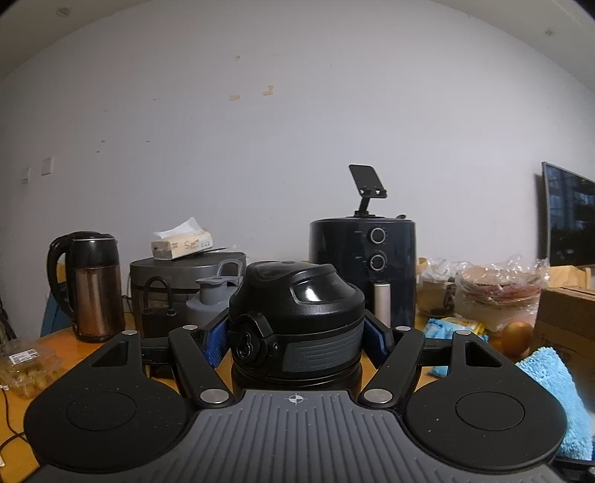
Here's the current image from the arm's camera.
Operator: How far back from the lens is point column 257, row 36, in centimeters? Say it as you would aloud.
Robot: Ninety-five centimetres
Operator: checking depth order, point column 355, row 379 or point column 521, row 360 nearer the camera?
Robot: Point column 355, row 379
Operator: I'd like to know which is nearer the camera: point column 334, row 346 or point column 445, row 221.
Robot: Point column 334, row 346
